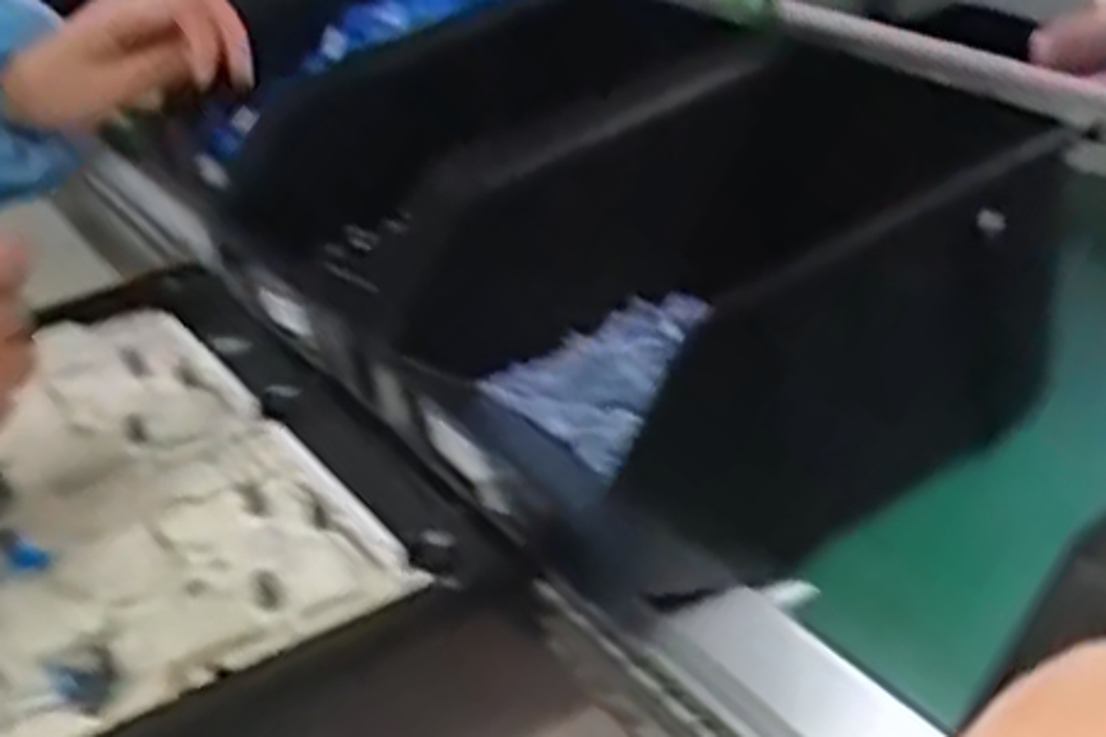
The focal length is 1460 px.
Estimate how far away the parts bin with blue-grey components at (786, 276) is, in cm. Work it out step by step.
Endpoints: (388, 316), (1048, 316)
True span ≈ 25.3 cm
Span in pixels = 1048 - 388 = 660 px
Depth = focal length · true span / span in pixels = 1460 · 25.3 / 660 = 56.0 cm
